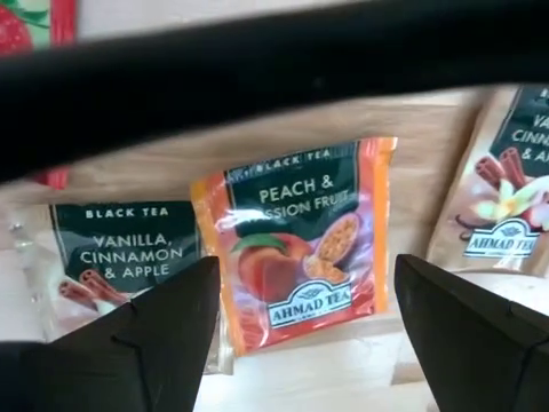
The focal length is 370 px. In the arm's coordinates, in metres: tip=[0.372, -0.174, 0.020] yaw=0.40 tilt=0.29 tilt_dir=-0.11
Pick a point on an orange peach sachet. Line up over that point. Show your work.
Orange peach sachet: at (302, 258)
Where the gripper would land: (290, 236)
Error right in the picture ≈ 0.004 m
Error up in the picture ≈ -0.010 m
Picture right, in the arm's axes = (cos(yaw), sin(yaw)) = (cos(0.40), sin(0.40)) = (0.921, 0.389)
Picture up, in the arm's axes = (-sin(yaw), cos(yaw)) = (-0.389, 0.921)
Move = error right × picture right + error up × picture up = 0.004 × (0.921, 0.389) + (-0.010) × (-0.389, 0.921) = (0.008, -0.008) m
Goal = tip + move = (0.372, -0.174) + (0.008, -0.008) = (0.380, -0.182) m
Length of the move = √(0.008² + (-0.008)²) = 0.011 m
Lined up to begin with (within 0.02 m)? 0.011 < 0.02, so yes
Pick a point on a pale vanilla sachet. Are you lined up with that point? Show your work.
Pale vanilla sachet: at (114, 263)
Where the gripper would land: (290, 236)
Error right in the picture ≈ -0.059 m
Error up in the picture ≈ -0.004 m
Picture right, in the arm's axes = (cos(yaw), sin(yaw)) = (cos(0.40), sin(0.40)) = (0.921, 0.389)
Picture up, in the arm's axes = (-sin(yaw), cos(yaw)) = (-0.389, 0.921)
Move = error right × picture right + error up × picture up = -0.059 × (0.921, 0.389) + (-0.004) × (-0.389, 0.921) = (-0.053, -0.027) m
Goal = tip + move = (0.372, -0.174) + (-0.053, -0.027) = (0.319, -0.201) m
Length of the move = √((-0.053)² + (-0.027)²) = 0.059 m
Lined up (within 0.02 m)? 0.059 ≥ 0.02, so no
